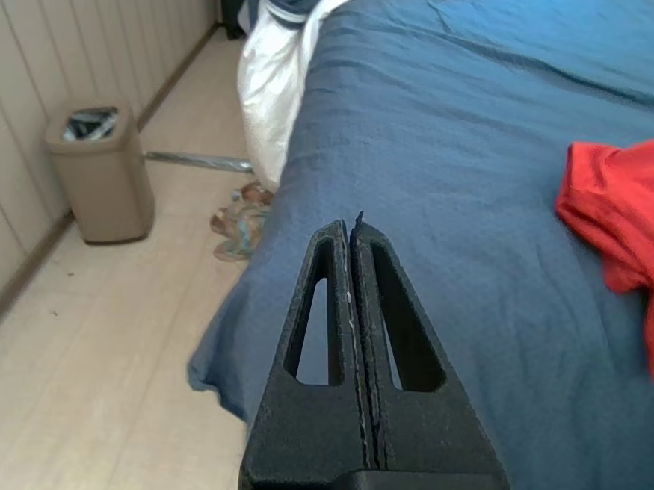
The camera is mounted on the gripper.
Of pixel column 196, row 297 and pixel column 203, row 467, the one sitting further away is pixel column 196, row 297.
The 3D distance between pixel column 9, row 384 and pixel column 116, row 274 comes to 36.6 centimetres.
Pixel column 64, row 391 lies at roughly 106.3 centimetres from the camera.
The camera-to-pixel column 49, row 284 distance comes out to 126.2 centimetres.
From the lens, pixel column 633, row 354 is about 35.9 centimetres away.
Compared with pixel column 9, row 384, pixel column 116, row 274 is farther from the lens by 22.4 centimetres.
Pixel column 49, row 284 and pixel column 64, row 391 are 33.6 centimetres apart.
